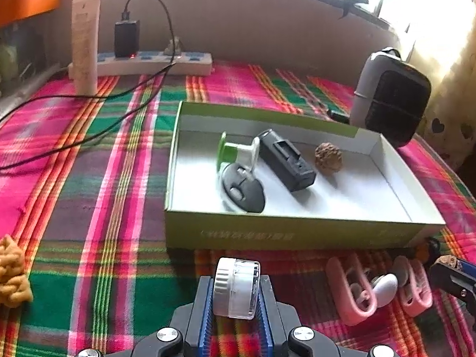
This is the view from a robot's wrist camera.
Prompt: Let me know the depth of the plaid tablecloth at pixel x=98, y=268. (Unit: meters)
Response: 0.144 m.

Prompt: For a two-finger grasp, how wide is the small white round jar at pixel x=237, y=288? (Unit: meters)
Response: 0.019 m.

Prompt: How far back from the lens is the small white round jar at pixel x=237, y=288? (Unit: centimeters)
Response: 10.6 cm.

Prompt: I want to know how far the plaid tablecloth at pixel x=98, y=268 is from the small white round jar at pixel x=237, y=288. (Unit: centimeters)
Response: 9.3 cm.

